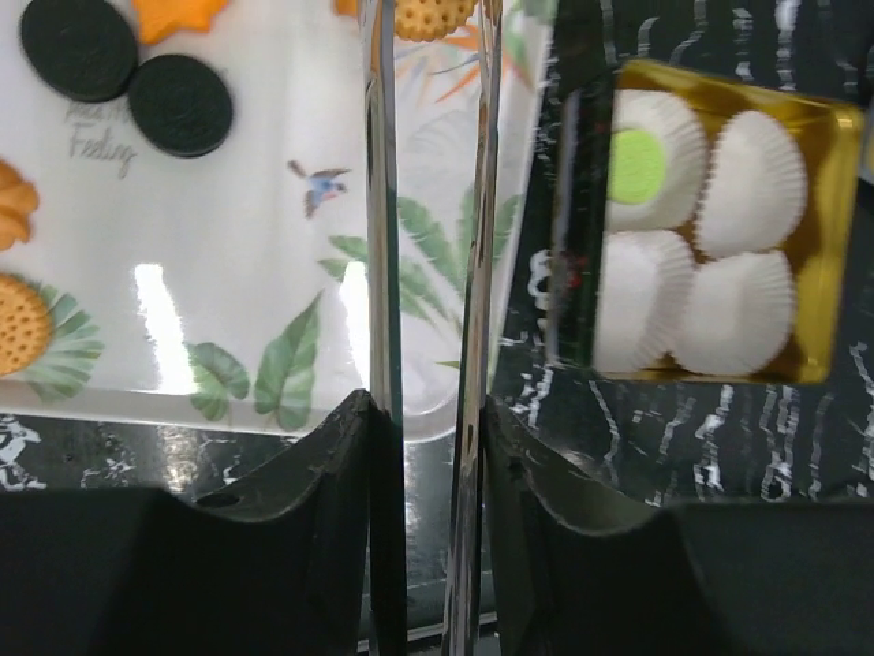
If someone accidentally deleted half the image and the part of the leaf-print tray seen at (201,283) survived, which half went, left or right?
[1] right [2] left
[1]
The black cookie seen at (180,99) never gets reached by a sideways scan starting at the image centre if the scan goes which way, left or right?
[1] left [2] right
[2]
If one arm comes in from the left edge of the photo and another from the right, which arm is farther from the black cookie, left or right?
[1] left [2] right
[2]
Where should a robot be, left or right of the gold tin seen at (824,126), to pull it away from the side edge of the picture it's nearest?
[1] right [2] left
[2]
